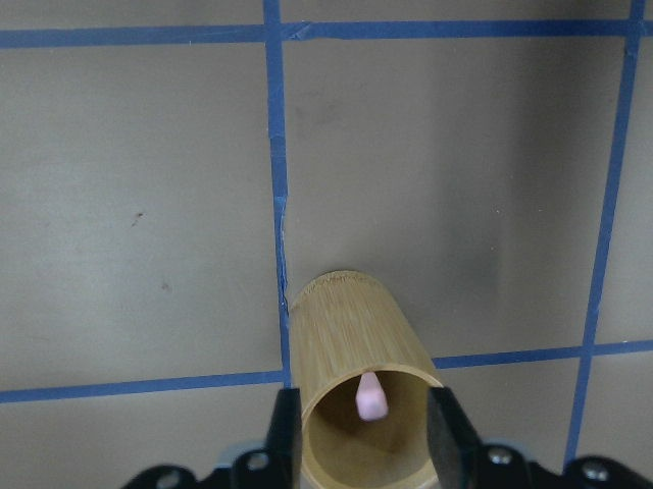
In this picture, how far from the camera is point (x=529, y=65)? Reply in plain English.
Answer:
From the lens, point (x=529, y=65) is about 0.308 meters away.
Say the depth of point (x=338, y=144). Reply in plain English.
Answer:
The distance between the camera and point (x=338, y=144) comes out to 0.310 meters.
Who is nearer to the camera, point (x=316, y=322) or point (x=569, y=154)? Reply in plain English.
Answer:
From the camera's viewpoint, the closer of point (x=316, y=322) and point (x=569, y=154) is point (x=316, y=322).
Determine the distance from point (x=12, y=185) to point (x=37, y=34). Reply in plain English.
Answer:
The estimated distance from point (x=37, y=34) to point (x=12, y=185) is 0.094 meters.
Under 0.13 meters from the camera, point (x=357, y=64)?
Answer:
no
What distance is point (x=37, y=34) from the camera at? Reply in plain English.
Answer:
Looking through the camera, point (x=37, y=34) is about 0.274 meters away.
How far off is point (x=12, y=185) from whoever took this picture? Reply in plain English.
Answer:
The image puts point (x=12, y=185) at a depth of 0.298 meters.
